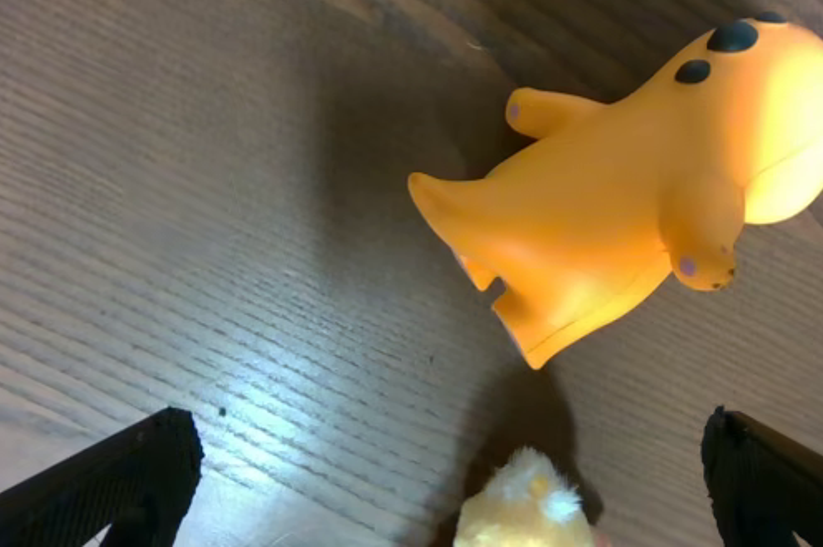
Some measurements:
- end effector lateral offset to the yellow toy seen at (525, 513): 2.6 centimetres to the right.
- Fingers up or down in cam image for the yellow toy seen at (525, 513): Down.
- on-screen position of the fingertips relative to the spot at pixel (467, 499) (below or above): Above.
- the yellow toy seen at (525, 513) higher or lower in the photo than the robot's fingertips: Lower.
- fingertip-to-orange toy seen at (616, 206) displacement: 4.9 centimetres to the right, 1.6 centimetres up and 7.1 centimetres forward.
